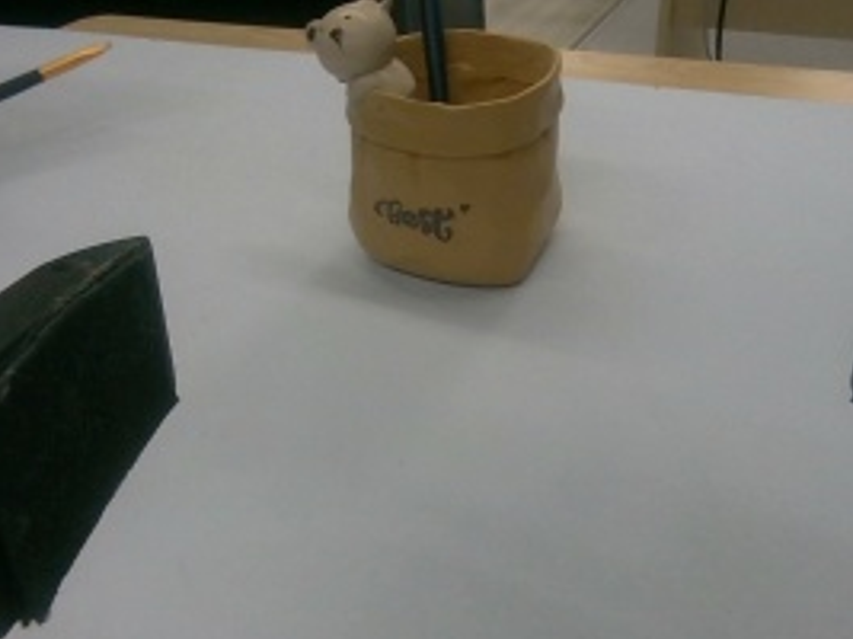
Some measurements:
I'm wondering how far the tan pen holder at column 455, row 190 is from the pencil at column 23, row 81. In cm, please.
around 29.6 centimeters
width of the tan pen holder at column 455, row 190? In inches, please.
around 2.9 inches
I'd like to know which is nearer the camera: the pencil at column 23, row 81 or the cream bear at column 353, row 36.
the cream bear
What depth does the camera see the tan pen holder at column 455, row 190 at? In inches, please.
around 9.5 inches
